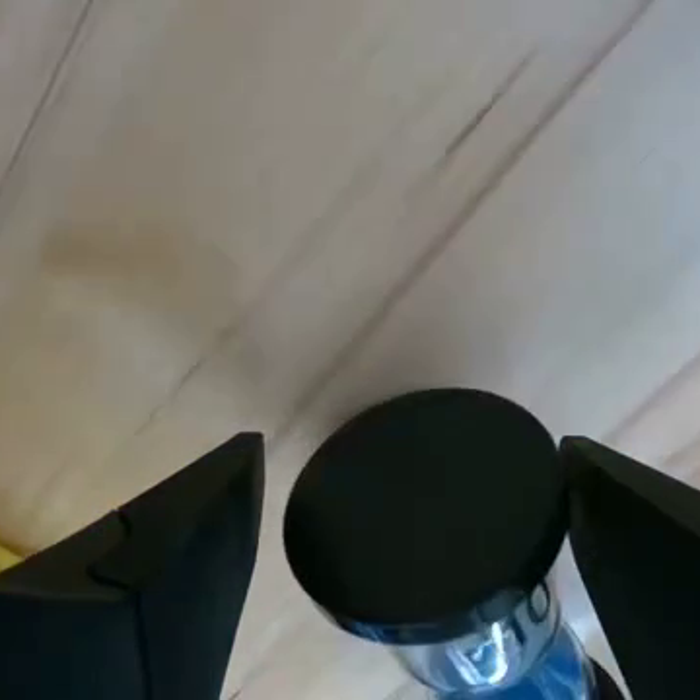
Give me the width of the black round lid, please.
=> 0.044 metres
